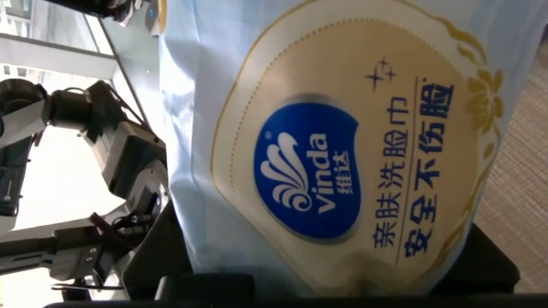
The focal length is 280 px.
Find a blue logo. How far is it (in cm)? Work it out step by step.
Position in the image: (305, 168)
Edges: (303, 96), (309, 237)
Apparent span = sqrt((309 - 303)^2 + (237 - 96)^2) = 141 px
Actual span: about 3.2 cm
Distance = focal length * actual span / apparent span = 280 * 3.2 / 141 = 6.4 cm
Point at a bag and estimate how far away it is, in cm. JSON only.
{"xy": [341, 98], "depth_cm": 6.0}
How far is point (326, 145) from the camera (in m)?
0.062
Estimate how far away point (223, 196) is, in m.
0.068
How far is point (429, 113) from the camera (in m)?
0.060
